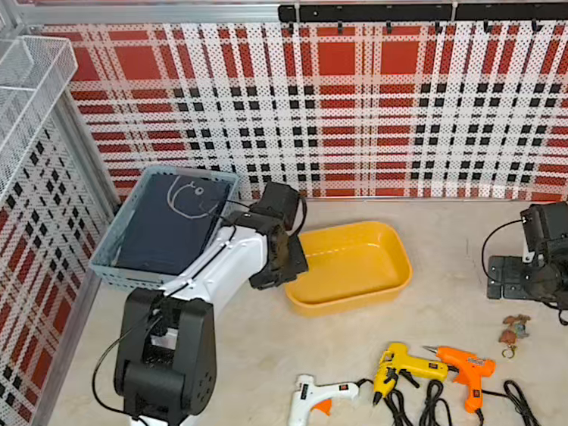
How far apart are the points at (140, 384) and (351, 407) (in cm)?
42.8
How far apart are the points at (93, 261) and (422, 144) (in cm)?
69.8
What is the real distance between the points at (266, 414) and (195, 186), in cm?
49.8
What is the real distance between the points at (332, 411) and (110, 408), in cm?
44.9
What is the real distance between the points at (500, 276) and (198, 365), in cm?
49.1
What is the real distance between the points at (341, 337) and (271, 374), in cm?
14.3
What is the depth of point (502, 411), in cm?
92.4
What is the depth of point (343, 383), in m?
0.93
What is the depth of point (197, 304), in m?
0.60
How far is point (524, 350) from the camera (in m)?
1.00
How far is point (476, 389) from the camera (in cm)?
93.2
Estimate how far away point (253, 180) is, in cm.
126.0
